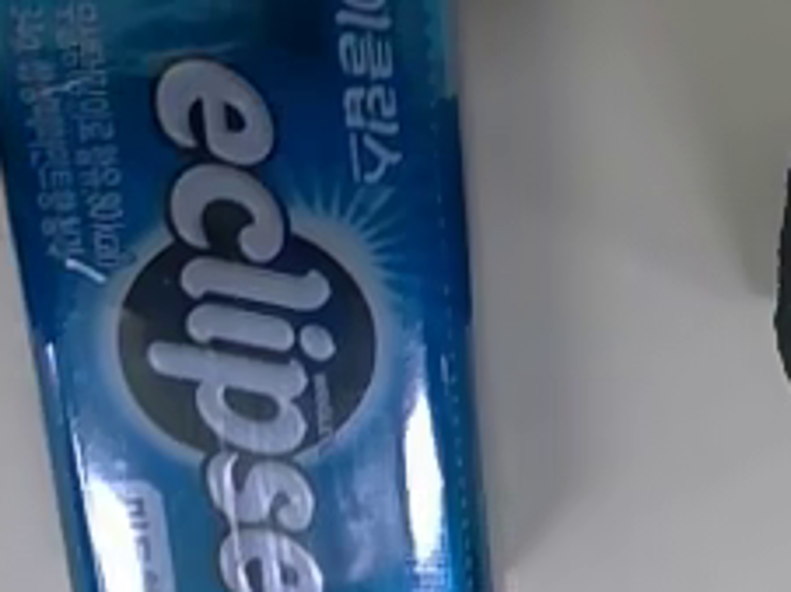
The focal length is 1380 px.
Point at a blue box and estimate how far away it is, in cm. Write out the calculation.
Pixel: (222, 96)
Opposite edges: (31, 343), (467, 308)
Size in pixels = √((467 - 31)² + (343 - 308)²) = 437 px
Physical size ≈ 3.7 cm
Depth = focal length × physical size / size in pixels = 1380 × 3.7 / 437 = 11.7 cm
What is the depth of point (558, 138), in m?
0.134
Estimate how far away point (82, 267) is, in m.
0.115
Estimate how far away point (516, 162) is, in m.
0.135
